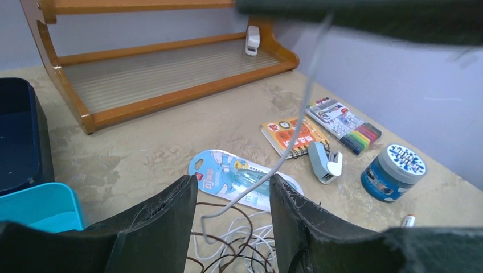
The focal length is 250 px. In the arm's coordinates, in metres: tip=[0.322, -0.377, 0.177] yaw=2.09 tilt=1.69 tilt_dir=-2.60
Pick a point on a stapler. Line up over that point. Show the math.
Stapler: pixel (324, 162)
Going straight down, the gripper lands: below the image
Error right in the image ≈ 0.159 m
Error up in the image ≈ 0.164 m
Image right, in the arm's axes = (cos(yaw), sin(yaw)) = (cos(2.09), sin(2.09)) = (-0.496, 0.868)
Image up, in the arm's axes = (-sin(yaw), cos(yaw)) = (-0.868, -0.496)
Move = error right × image right + error up × image up = 0.159 × (-0.496, 0.868) + 0.164 × (-0.868, -0.496) = (-0.221, 0.057) m
New position = tip + move = (0.322, -0.377) + (-0.221, 0.057) = (0.101, -0.320) m
Length of the move = √((-0.221)² + 0.057²) = 0.228 m
Lined up already (within 0.02 m)? 0.228 ≥ 0.02, so no
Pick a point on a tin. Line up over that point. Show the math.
Tin: pixel (393, 170)
Going straight down, the gripper lands: below the image
Error right in the image ≈ 0.244 m
Error up in the image ≈ 0.136 m
Image right, in the arm's axes = (cos(yaw), sin(yaw)) = (cos(2.09), sin(2.09)) = (-0.496, 0.868)
Image up, in the arm's axes = (-sin(yaw), cos(yaw)) = (-0.868, -0.496)
Move = error right × image right + error up × image up = 0.244 × (-0.496, 0.868) + 0.136 × (-0.868, -0.496) = (-0.239, 0.144) m
New position = tip + move = (0.322, -0.377) + (-0.239, 0.144) = (0.083, -0.233) m
Length of the move = √((-0.239)² + 0.144²) = 0.279 m
Lined up already (within 0.02 m)? 0.279 ≥ 0.02, so no
